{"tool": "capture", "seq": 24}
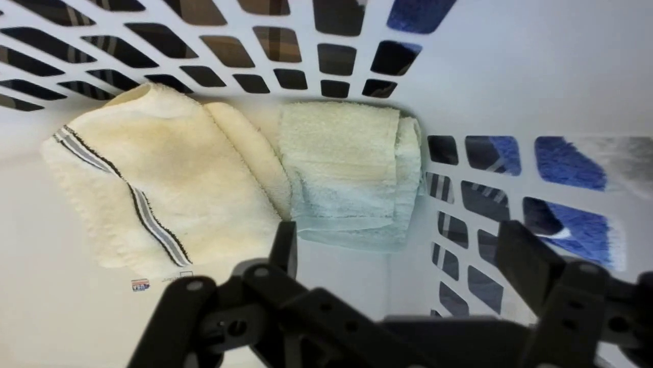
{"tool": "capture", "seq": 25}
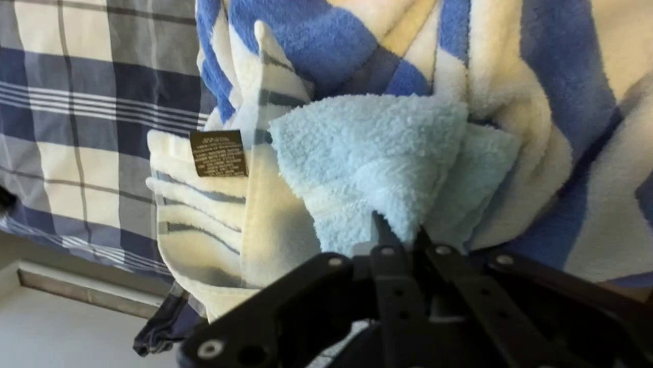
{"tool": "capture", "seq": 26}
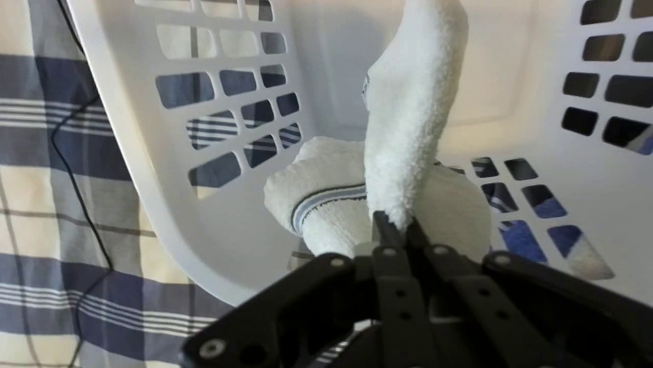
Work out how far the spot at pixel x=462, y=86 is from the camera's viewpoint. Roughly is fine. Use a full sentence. The range from the camera to the spot at pixel x=462, y=86 is 42 cm.
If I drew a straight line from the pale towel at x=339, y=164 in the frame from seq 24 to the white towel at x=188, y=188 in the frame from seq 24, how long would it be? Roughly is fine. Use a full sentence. Measured point to point, the pale towel at x=339, y=164 in the frame from seq 24 and the white towel at x=188, y=188 in the frame from seq 24 are 13 cm apart.
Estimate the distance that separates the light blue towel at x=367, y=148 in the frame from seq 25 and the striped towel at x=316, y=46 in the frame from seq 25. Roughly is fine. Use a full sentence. The distance from the light blue towel at x=367, y=148 in the frame from seq 25 to the striped towel at x=316, y=46 in the frame from seq 25 is 12 cm.
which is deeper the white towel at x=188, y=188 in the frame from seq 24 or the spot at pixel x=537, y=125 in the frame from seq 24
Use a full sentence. Ranking the white towel at x=188, y=188 in the frame from seq 24 and the spot at pixel x=537, y=125 in the frame from seq 24 by depth, the farther comes out as the white towel at x=188, y=188 in the frame from seq 24.
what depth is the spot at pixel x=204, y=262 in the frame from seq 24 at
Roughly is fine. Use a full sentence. From where the picture was taken, the spot at pixel x=204, y=262 in the frame from seq 24 is about 34 cm away.
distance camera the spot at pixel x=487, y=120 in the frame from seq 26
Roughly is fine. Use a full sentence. Along the camera's viewing axis, the spot at pixel x=487, y=120 in the frame from seq 26 is 42 cm out.
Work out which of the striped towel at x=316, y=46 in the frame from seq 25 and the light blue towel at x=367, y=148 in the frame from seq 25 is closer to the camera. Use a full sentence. From the camera's viewpoint, the closer of the striped towel at x=316, y=46 in the frame from seq 25 and the light blue towel at x=367, y=148 in the frame from seq 25 is the light blue towel.
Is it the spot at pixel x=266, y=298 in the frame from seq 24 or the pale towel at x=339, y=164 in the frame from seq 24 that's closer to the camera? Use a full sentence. When the spot at pixel x=266, y=298 in the frame from seq 24 and the pale towel at x=339, y=164 in the frame from seq 24 are compared by distance to the camera, the closer is the spot at pixel x=266, y=298 in the frame from seq 24.
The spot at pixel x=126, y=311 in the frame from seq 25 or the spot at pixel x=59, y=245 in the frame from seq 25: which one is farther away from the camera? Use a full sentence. In terms of distance to the camera, between the spot at pixel x=126, y=311 in the frame from seq 25 and the spot at pixel x=59, y=245 in the frame from seq 25 the larger belongs to the spot at pixel x=126, y=311 in the frame from seq 25.
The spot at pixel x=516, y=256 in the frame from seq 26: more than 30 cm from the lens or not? No
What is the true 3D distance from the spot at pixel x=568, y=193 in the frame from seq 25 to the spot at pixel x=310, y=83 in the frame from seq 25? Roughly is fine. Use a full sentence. From the spot at pixel x=568, y=193 in the frame from seq 25 to the spot at pixel x=310, y=83 in the frame from seq 25 it is 19 cm.
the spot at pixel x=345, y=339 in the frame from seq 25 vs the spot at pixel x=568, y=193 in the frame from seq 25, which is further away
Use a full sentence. Given the spot at pixel x=345, y=339 in the frame from seq 25 and the spot at pixel x=568, y=193 in the frame from seq 25, the farther one from the lens is the spot at pixel x=568, y=193 in the frame from seq 25.
